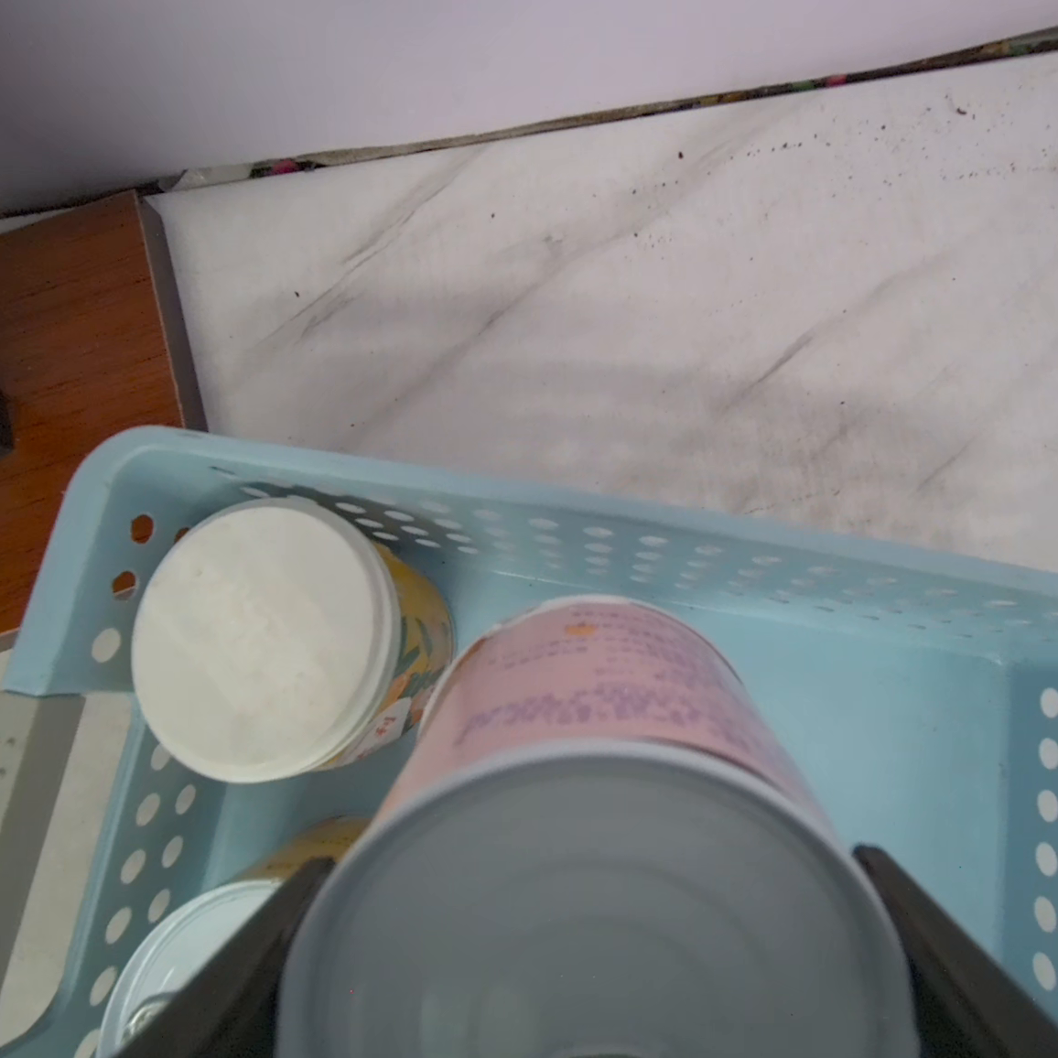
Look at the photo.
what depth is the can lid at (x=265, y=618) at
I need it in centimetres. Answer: 15.5
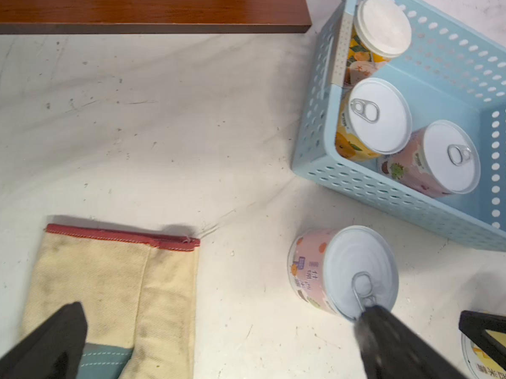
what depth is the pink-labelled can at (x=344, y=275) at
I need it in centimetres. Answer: 23.9
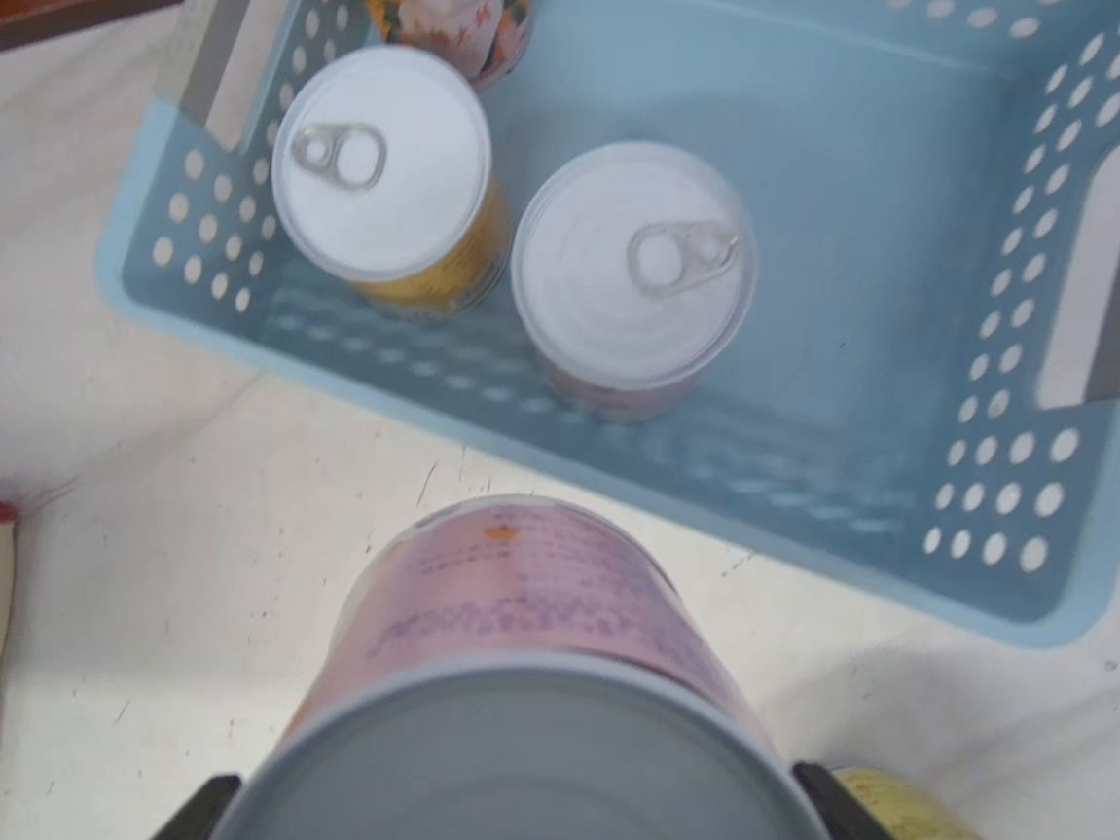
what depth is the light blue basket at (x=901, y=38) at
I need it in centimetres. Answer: 26.0
